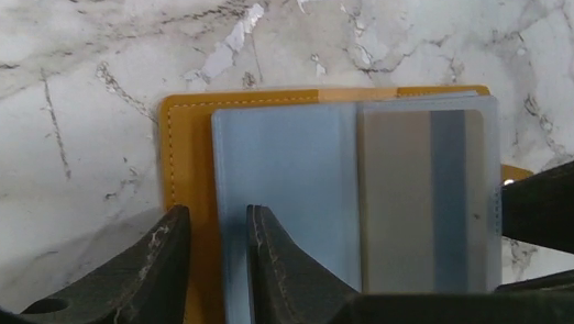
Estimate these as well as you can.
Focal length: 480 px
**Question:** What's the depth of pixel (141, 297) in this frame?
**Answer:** about 7.7 cm

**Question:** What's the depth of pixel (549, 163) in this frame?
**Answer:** about 26.7 cm

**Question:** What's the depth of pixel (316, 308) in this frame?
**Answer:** about 7.3 cm

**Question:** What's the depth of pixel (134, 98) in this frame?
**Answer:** about 14.2 cm

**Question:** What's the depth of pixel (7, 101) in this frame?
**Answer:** about 12.2 cm

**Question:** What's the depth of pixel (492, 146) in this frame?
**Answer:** about 14.9 cm

